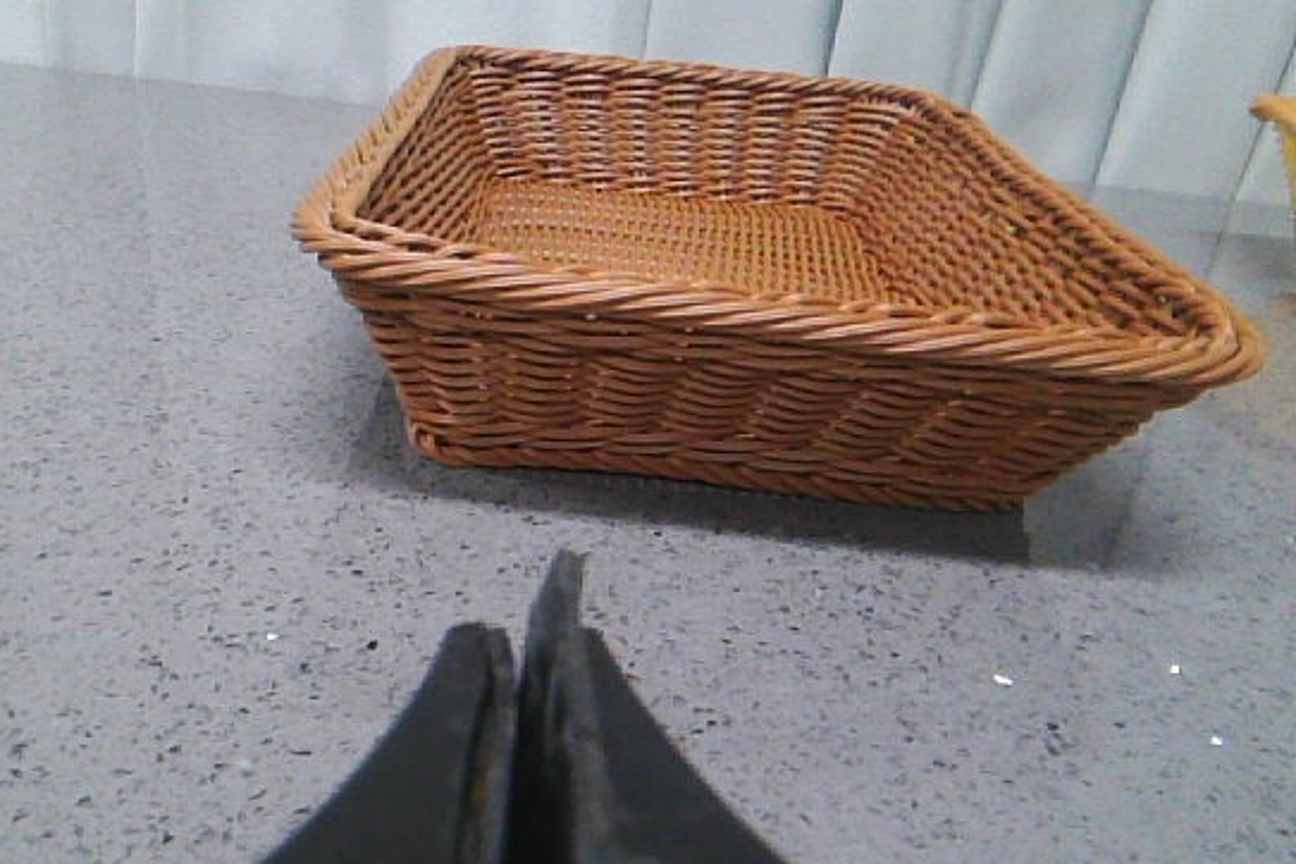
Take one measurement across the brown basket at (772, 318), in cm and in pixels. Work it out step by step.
True span ≈ 23.0 cm
Opposite edges: (297, 239), (1248, 324)
Apparent span = √((1248 − 297)² + (324 − 239)²) = 955 px
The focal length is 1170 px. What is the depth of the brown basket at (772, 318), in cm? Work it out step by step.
Depth = focal length × true span ÷ apparent span = 1170 × 23.0 ÷ 955 = 28.2 cm
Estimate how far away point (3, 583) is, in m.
0.252
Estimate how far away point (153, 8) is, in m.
0.720
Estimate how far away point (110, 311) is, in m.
0.394
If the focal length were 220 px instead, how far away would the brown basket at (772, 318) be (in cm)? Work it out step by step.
Depth = focal length × true span ÷ apparent span = 220 × 23.0 ÷ 955 = 5.3 cm
